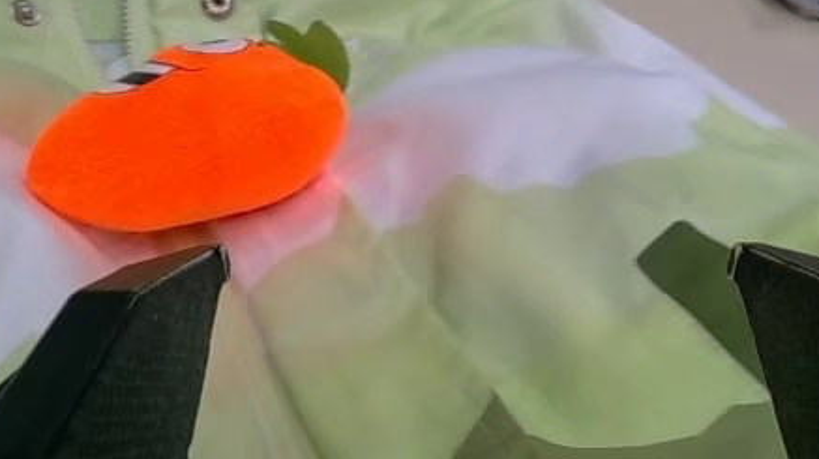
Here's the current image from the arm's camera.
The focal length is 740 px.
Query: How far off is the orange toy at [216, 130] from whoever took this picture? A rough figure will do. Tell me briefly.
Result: It's 177 mm away.
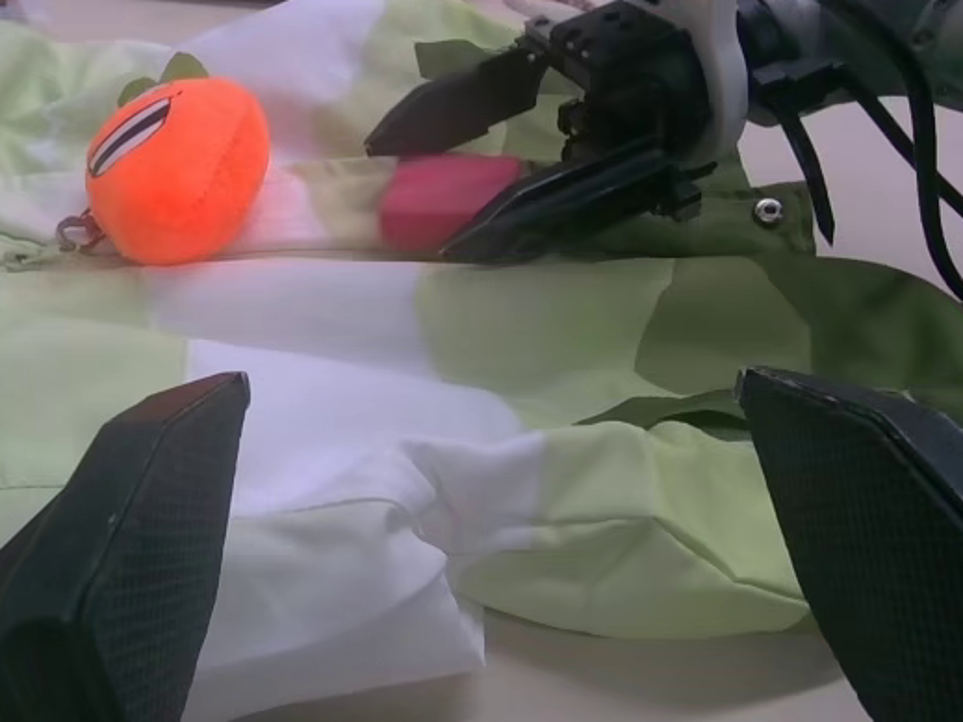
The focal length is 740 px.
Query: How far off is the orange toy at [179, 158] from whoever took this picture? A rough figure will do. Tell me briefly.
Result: It's 231 mm away.
